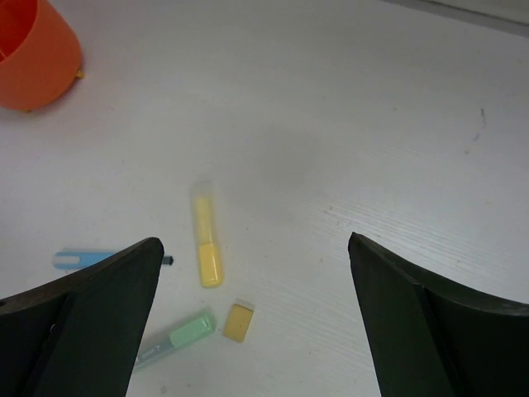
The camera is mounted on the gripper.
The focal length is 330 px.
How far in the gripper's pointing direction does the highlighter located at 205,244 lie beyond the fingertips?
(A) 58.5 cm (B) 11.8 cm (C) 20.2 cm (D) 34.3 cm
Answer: B
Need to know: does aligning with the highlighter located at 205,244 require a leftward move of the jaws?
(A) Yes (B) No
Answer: A
